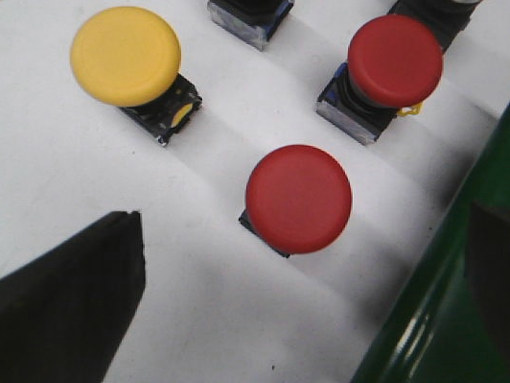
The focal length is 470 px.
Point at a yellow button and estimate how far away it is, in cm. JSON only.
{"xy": [126, 49], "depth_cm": 17.0}
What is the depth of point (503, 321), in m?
0.090
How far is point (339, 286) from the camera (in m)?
0.232
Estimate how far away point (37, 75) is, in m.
0.238
